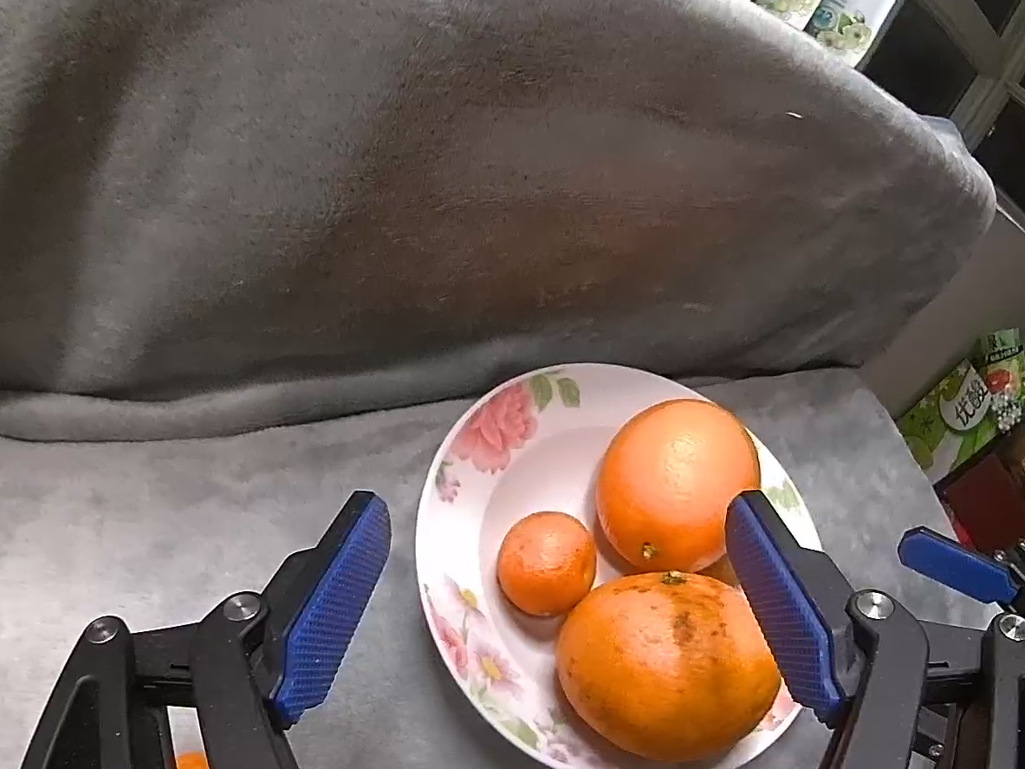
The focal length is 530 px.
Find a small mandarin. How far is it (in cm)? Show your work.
Pixel: (547, 563)
Opposite edges: (496, 560), (596, 568)
Size in the image = √((596 - 496)² + (568 - 560)²) = 100 px
Real size ≈ 3.4 cm
Depth = focal length · real size / size in the image = 530 · 3.4 / 100 = 18.0 cm
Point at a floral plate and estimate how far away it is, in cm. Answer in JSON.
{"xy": [464, 473], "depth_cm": 18.5}
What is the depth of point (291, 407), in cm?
19.8
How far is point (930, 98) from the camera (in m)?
1.22
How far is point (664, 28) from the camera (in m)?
0.14
